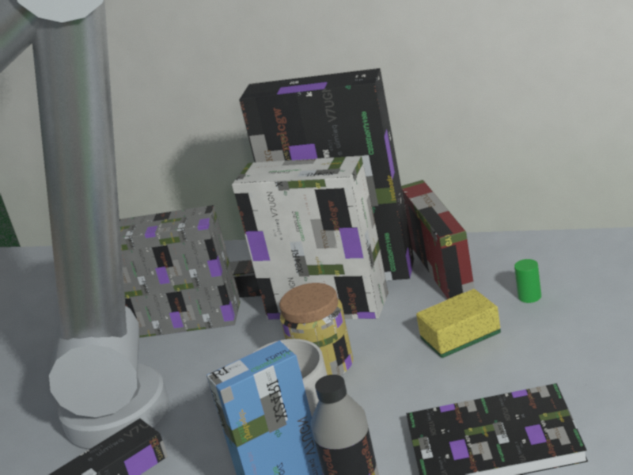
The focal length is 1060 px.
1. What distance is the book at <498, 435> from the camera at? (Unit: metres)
1.13 m.
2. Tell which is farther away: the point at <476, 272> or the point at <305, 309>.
The point at <476, 272>.
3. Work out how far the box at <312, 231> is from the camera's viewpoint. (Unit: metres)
1.35 m.
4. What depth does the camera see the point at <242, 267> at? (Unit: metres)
1.50 m.
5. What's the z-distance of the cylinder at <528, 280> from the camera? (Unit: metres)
1.34 m.
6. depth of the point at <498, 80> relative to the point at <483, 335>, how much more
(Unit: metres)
0.28 m.
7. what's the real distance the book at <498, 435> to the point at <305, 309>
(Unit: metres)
0.27 m.
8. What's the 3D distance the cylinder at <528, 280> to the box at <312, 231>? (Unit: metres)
0.28 m.
